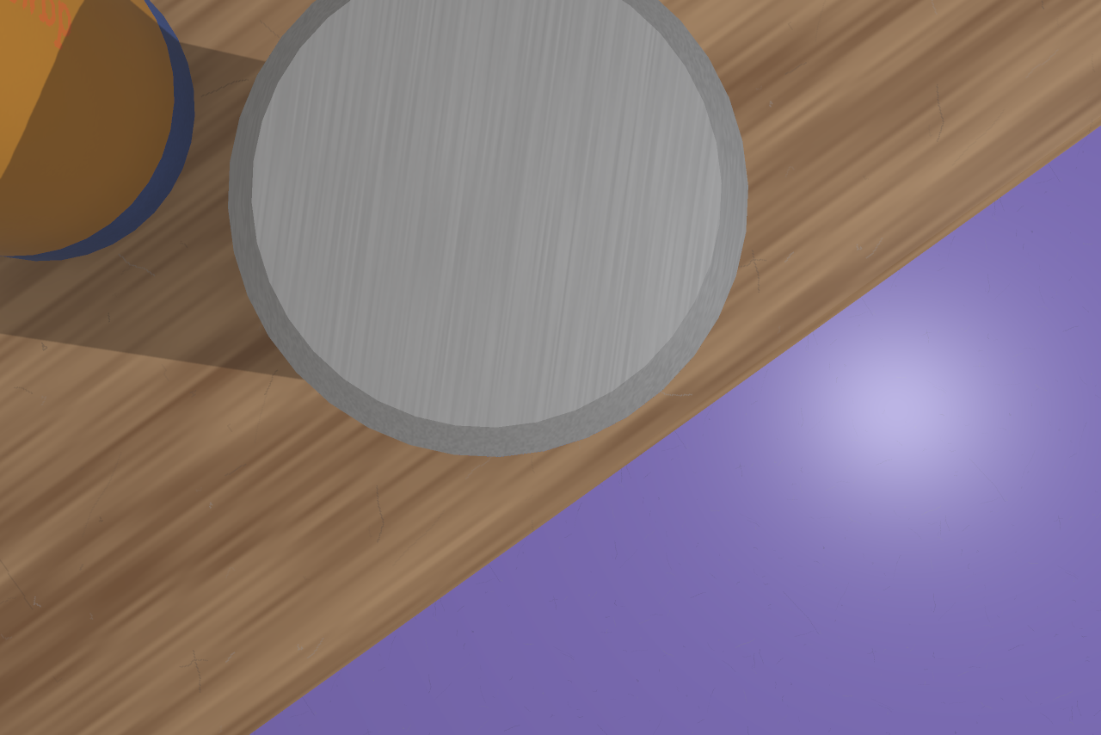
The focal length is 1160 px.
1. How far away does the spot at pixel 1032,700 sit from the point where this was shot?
46.2 inches
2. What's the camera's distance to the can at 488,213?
5.6 inches
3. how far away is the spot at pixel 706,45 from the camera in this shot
10.4 inches
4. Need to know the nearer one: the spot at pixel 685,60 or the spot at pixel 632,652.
the spot at pixel 685,60
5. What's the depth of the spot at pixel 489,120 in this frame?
5.6 inches
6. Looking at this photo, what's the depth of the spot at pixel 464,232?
5.6 inches
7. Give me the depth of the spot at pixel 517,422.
5.6 inches
